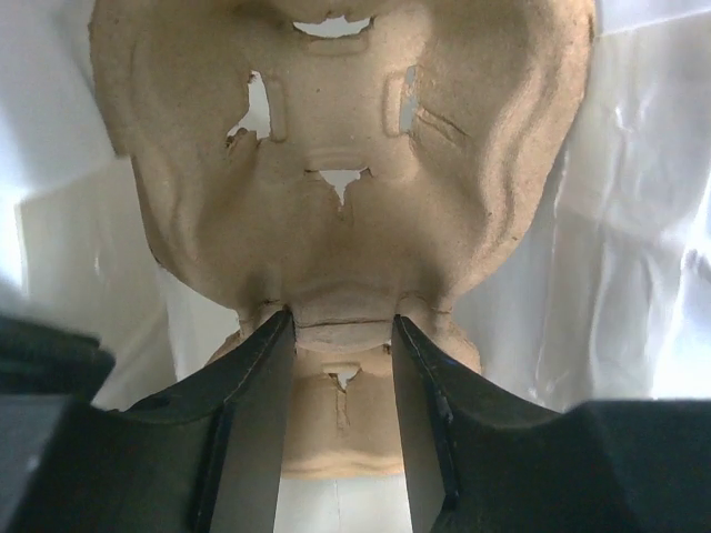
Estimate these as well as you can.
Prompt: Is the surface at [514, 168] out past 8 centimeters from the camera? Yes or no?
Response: yes

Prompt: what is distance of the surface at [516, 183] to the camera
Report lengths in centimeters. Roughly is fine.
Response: 12 centimeters

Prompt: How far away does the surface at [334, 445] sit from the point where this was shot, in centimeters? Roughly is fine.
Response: 16 centimeters

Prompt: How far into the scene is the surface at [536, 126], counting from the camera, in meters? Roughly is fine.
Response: 0.11 meters

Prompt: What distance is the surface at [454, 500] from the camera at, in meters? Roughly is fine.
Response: 0.07 meters

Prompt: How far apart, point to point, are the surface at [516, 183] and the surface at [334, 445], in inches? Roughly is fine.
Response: 4 inches

